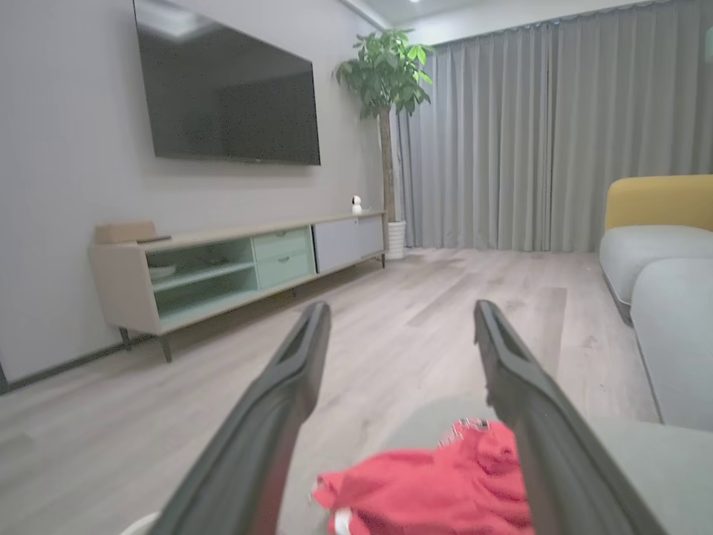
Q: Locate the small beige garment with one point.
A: not found
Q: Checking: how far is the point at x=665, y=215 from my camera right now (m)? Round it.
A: 2.2m
